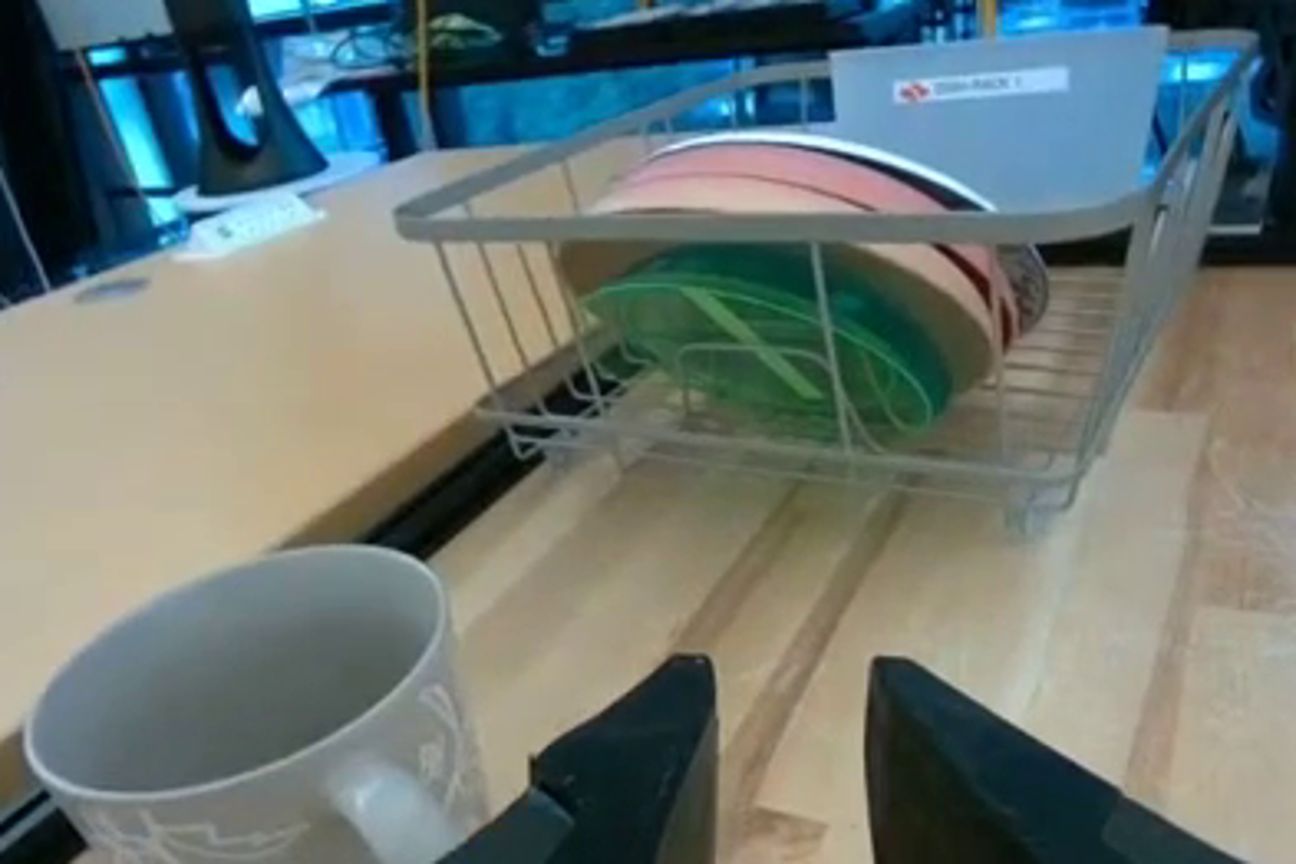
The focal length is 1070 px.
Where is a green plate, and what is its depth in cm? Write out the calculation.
Pixel: (713, 308)
Edge pixels: (635, 269), (946, 407)
Apparent span = sqrt((946 - 635)**2 + (407 - 269)**2) = 340 px
True span ~ 13.7 cm
Distance from the camera = focal length * true span / apparent span = 1070 * 13.7 / 340 = 43.1 cm
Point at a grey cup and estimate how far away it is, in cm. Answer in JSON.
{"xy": [252, 737], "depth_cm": 29.9}
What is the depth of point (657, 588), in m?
0.435
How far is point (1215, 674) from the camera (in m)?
0.332
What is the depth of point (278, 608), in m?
0.310
